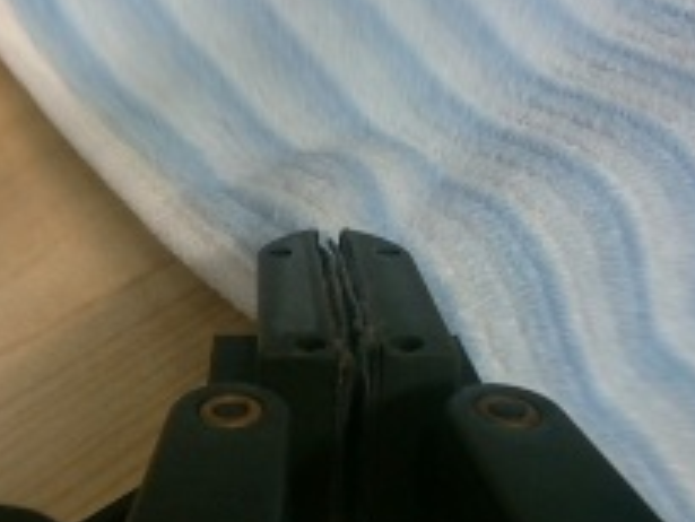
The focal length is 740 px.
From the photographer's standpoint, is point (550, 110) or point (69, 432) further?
point (550, 110)

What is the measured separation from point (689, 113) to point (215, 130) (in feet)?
0.332

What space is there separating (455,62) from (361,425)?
9.2cm

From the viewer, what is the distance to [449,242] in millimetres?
135

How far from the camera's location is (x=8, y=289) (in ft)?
0.413

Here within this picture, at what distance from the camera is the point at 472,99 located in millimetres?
150

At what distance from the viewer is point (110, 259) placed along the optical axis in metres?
0.132

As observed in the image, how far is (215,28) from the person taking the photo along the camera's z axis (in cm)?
14.0

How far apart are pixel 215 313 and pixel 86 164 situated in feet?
0.122

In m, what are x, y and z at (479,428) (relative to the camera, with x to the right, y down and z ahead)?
(0.013, 0.016, 0.074)

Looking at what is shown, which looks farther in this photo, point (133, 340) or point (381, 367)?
point (133, 340)

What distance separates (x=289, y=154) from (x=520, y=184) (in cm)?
4.3

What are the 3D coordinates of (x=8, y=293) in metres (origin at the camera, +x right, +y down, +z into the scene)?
(-0.061, 0.006, 0.126)

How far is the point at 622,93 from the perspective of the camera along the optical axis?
0.528 ft

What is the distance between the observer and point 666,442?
133 mm

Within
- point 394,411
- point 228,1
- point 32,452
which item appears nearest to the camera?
point 394,411

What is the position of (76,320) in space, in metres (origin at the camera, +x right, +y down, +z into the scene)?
(-0.049, 0.011, 0.127)

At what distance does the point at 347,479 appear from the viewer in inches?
3.39

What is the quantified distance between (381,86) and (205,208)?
1.82 inches

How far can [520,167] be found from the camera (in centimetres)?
14.4

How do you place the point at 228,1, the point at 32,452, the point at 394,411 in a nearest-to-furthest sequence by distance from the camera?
the point at 394,411 < the point at 32,452 < the point at 228,1

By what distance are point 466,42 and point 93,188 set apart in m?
0.081
